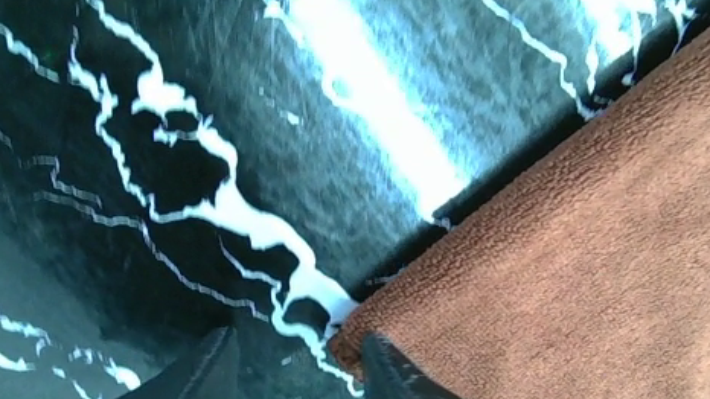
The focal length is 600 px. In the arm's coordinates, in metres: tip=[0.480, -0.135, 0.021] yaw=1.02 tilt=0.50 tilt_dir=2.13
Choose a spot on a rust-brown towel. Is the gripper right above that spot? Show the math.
Rust-brown towel: pixel (604, 308)
Going straight down, the gripper lands at: (290, 332)
Offset right in the image ≈ 0.091 m
Offset up in the image ≈ -0.001 m
Image right, in the arm's axes = (cos(yaw), sin(yaw)) = (cos(1.02), sin(1.02)) = (0.523, 0.852)
Image up, in the arm's axes = (-sin(yaw), cos(yaw)) = (-0.852, 0.523)
Move = offset right · image right + offset up · image up = 0.091 · (0.523, 0.852) + (-0.001) · (-0.852, 0.523) = (0.048, 0.077) m
Target = tip + move = (0.480, -0.135) + (0.048, 0.077) = (0.528, -0.058) m
Length of the move = √(0.048² + 0.077²) = 0.091 m
Lined up (within 0.02 m)? 0.091 ≥ 0.02, so no
